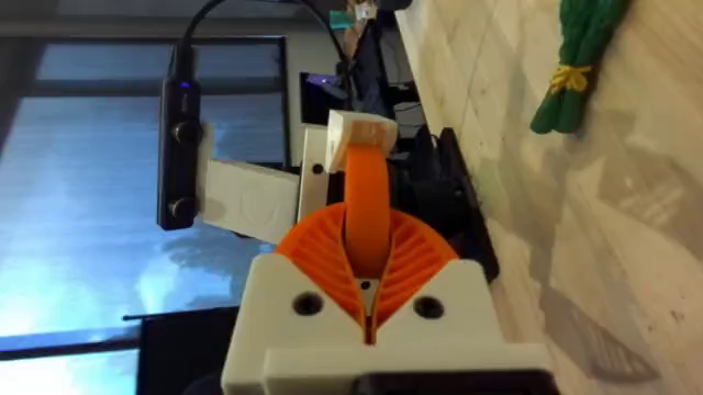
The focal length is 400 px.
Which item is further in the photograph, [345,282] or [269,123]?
[269,123]

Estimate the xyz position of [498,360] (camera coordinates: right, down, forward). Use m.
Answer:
(0.031, 0.037, 0.089)

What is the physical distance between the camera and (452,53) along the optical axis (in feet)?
1.587

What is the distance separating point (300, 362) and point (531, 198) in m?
0.300

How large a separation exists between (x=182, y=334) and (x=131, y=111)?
153.3 centimetres

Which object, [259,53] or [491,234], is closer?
[491,234]

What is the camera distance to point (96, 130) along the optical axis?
2086mm

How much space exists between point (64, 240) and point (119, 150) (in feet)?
1.648

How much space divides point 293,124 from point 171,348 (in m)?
1.490

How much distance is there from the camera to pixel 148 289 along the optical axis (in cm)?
179.0

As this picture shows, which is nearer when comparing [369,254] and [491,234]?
[369,254]

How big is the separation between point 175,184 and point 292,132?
6.670 ft

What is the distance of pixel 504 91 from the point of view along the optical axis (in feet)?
1.221

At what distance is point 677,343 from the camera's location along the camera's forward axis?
0.212 metres

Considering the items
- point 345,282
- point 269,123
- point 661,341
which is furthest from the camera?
point 269,123

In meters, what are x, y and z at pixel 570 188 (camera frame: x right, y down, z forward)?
(0.154, -0.003, 0.289)

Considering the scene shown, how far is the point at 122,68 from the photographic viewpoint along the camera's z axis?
2263mm

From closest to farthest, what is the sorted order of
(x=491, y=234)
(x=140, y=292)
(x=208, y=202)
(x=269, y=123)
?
(x=208, y=202), (x=491, y=234), (x=140, y=292), (x=269, y=123)

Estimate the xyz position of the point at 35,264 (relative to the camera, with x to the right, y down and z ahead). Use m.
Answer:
(-1.421, 0.325, 1.778)

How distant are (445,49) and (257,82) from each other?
210.7 centimetres

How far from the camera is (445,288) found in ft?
0.388

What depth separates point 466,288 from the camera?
11.9 centimetres

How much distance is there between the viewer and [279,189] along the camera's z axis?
0.297 m
